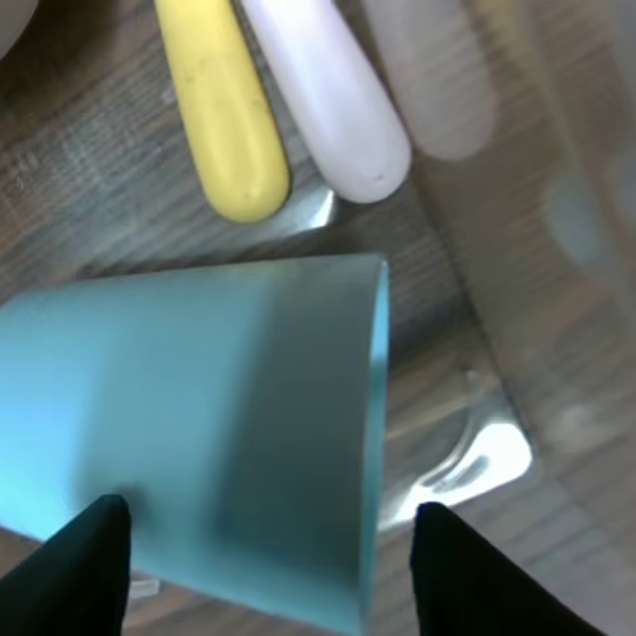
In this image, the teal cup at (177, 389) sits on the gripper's left.
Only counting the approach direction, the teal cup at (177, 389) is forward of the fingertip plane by 18 mm.
